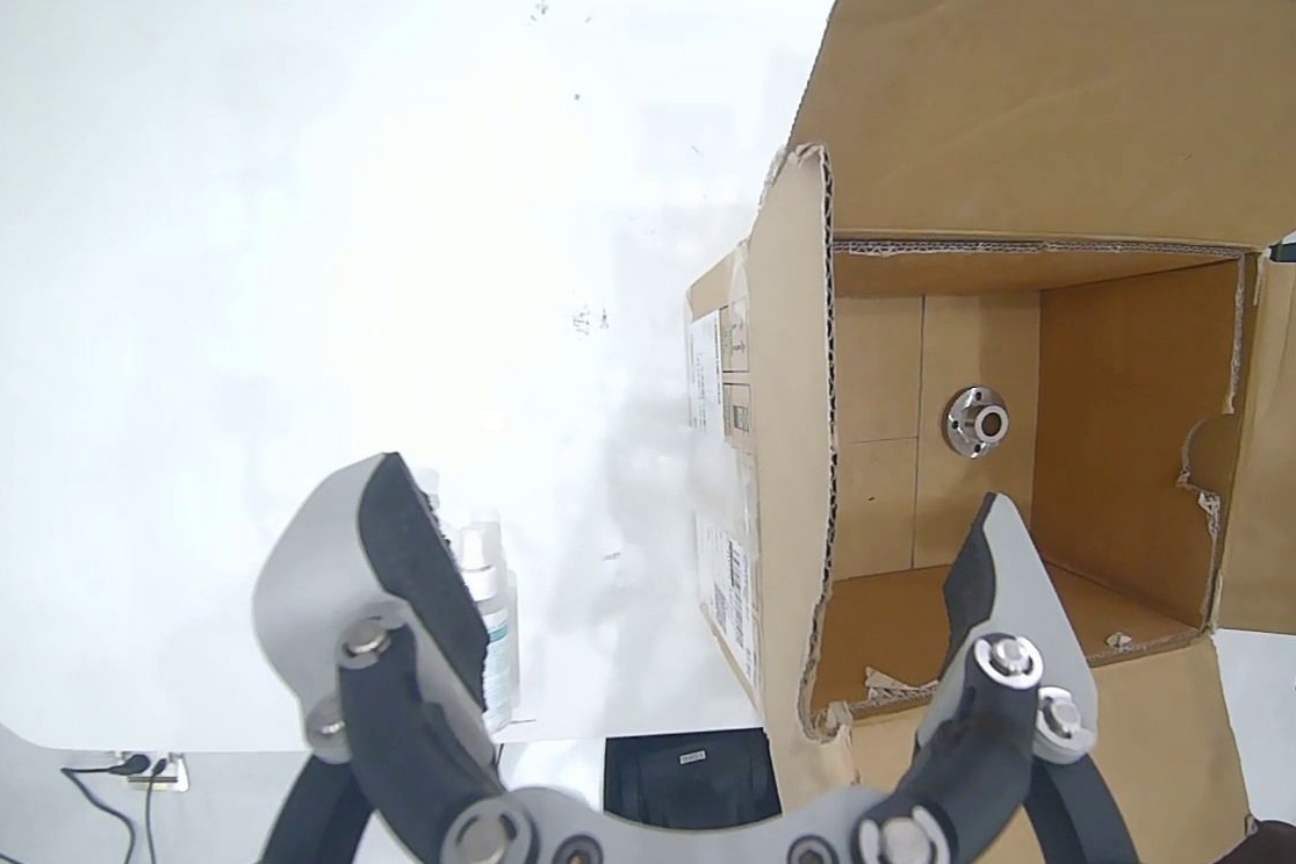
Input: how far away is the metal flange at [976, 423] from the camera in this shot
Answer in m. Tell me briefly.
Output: From the viewpoint of this photo, the metal flange at [976, 423] is 0.445 m away.
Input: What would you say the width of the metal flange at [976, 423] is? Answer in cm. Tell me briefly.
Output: To grasp the metal flange at [976, 423], the gripper must open about 5.4 cm.
